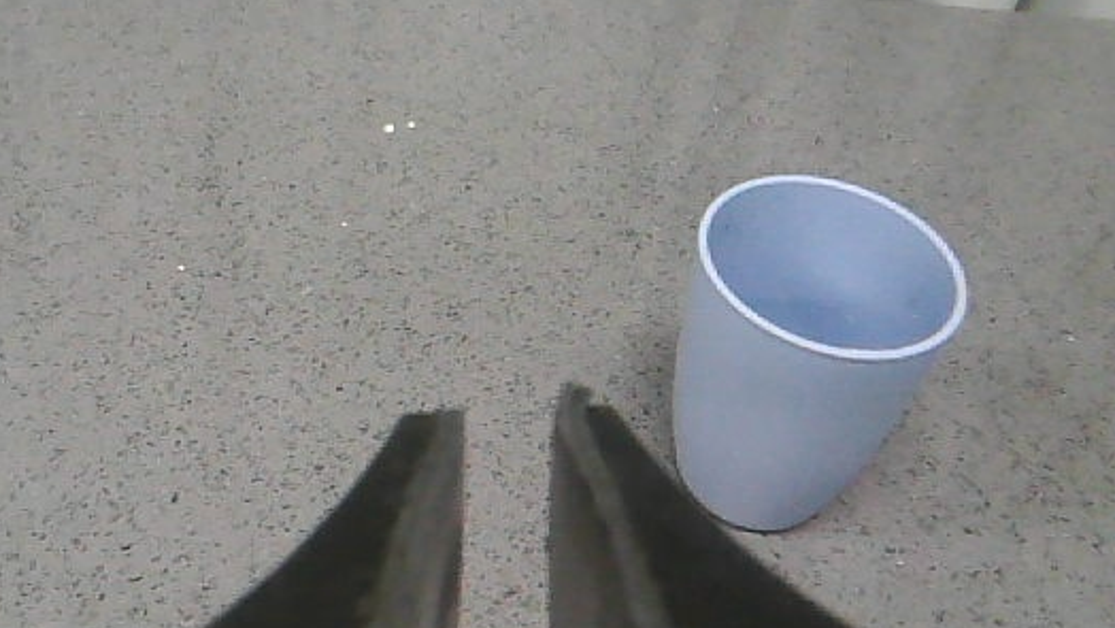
Q: How wide is the blue cup from the gripper's point of view (cm)? Just the number.
A: 6.9
Q: Tell me the distance from the camera to the blue cup. Report lengths in cm. Just the number.
A: 36.0
Q: Compute the real length of the blue cup. Report lengths in cm. Just the number.
A: 11.7
